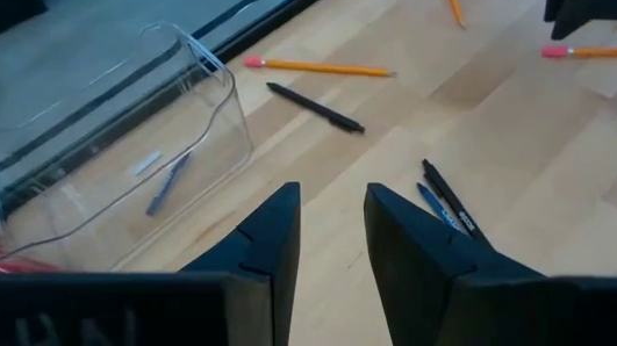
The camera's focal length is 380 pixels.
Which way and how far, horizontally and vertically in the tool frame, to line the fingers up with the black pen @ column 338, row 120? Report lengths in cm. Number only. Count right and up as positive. 3.5, -6.9
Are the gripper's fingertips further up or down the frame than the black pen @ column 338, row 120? down
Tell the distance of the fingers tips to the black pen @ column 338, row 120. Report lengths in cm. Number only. 32.3
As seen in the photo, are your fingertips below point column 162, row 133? yes
